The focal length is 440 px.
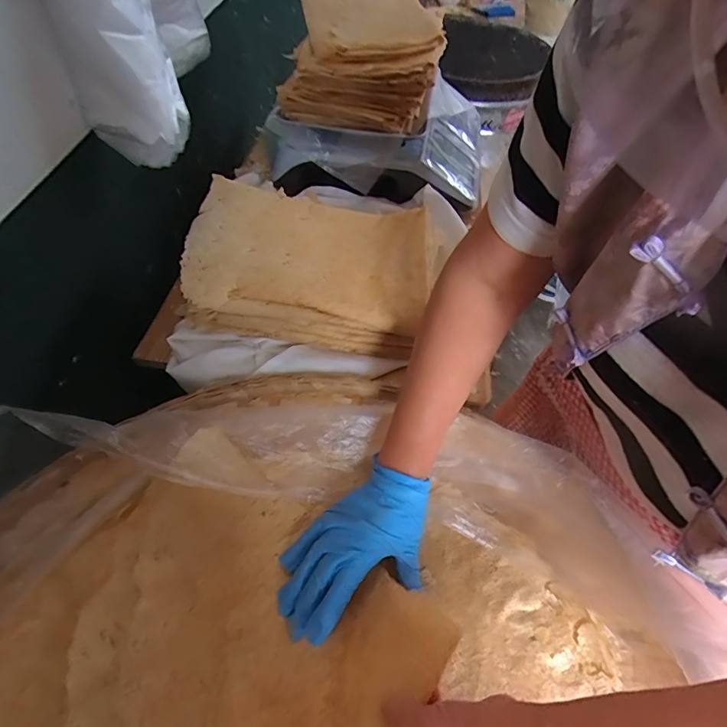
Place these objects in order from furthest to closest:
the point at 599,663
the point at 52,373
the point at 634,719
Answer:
the point at 52,373 > the point at 599,663 > the point at 634,719

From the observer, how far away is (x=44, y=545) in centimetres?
42.4

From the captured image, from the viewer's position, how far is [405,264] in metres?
0.554

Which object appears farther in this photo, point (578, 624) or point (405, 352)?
point (405, 352)

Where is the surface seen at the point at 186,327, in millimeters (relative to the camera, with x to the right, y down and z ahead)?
(-226, -46, 563)

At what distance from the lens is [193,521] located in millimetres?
439

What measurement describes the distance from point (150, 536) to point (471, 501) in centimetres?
32.8

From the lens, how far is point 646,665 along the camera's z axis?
0.397m

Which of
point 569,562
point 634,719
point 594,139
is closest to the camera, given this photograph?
point 594,139

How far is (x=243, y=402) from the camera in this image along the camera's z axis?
503 millimetres

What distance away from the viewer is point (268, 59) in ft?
3.631

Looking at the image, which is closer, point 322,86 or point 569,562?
point 569,562

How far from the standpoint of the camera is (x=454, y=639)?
35.0 cm

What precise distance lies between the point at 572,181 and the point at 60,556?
1.743 feet

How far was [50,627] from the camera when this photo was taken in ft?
1.306

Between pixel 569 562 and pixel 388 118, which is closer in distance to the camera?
pixel 569 562

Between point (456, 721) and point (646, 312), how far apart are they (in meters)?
0.287

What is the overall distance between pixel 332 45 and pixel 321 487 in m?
0.590

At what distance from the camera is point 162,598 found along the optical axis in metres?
0.409

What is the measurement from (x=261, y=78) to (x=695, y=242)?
1185 millimetres

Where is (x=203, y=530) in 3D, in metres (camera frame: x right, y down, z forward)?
(-0.159, 0.167, 0.439)

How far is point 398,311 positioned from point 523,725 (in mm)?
386

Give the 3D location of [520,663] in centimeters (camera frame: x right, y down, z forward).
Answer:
(14.1, 26.8, 39.5)
